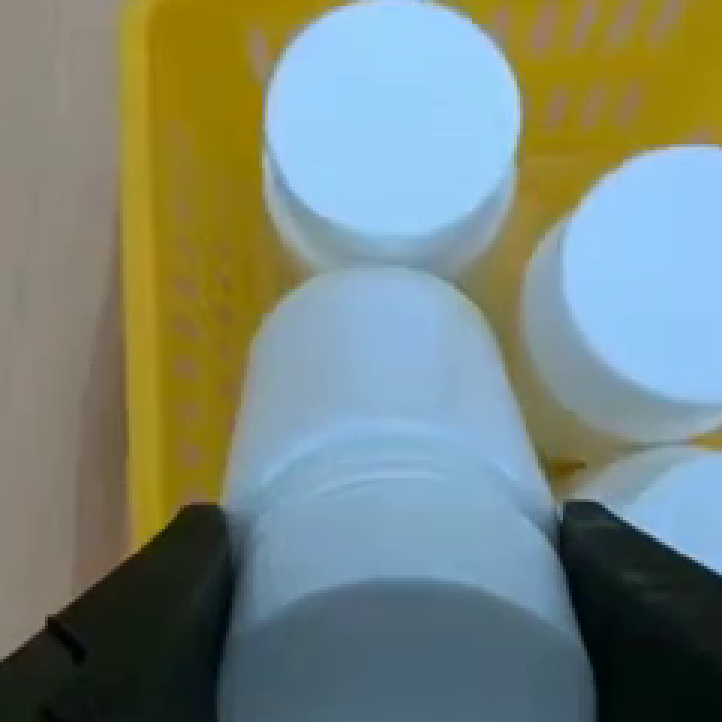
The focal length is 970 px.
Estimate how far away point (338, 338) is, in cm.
11.5
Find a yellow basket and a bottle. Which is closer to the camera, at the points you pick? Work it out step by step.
Yellow basket: at (669, 28), depth ≈ 16.8 cm
Bottle: at (362, 55), depth ≈ 13.6 cm
Depths: 13.6 < 16.8
Closer: bottle
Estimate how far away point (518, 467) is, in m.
0.098
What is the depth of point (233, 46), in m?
0.168
